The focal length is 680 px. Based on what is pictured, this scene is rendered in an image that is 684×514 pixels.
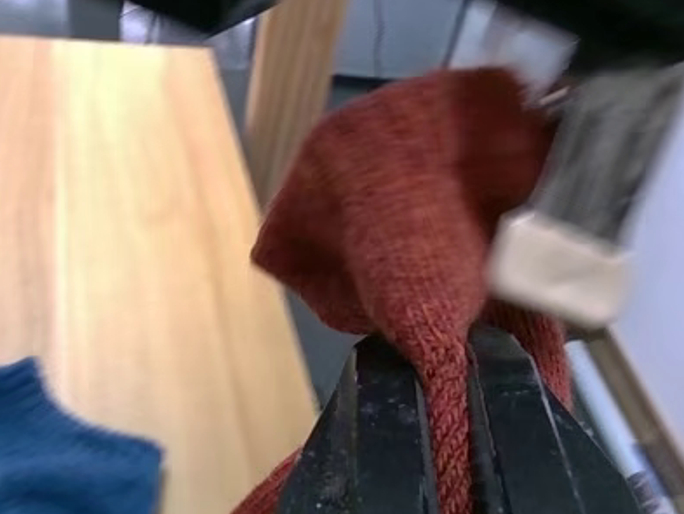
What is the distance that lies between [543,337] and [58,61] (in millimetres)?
468

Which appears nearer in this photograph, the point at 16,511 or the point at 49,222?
the point at 16,511

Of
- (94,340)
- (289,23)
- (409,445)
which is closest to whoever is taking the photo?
(409,445)

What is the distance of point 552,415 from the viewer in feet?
0.228

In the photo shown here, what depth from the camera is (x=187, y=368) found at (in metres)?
0.316

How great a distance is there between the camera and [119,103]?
0.462 m

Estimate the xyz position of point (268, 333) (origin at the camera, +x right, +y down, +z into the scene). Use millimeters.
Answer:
(-36, 38, 341)

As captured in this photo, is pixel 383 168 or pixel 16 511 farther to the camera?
pixel 16 511

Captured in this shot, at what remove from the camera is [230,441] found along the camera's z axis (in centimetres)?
29.3

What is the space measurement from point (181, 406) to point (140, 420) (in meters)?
0.018

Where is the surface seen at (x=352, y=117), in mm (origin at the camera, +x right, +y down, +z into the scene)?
(2, -19, 95)

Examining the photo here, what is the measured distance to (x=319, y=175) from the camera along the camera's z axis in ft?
0.315

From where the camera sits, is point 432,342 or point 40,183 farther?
point 40,183

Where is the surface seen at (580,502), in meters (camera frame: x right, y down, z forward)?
(0.022, 0.022, 0.061)

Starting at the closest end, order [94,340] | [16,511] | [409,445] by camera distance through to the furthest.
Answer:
[409,445]
[16,511]
[94,340]

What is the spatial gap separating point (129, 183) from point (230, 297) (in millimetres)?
104

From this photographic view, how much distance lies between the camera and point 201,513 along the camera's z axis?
26.8 cm

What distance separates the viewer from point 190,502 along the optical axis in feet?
0.886

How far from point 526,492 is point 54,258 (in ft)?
1.088

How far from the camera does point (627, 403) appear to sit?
3.590 ft

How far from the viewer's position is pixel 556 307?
0.331 feet

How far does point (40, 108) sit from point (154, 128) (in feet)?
0.230
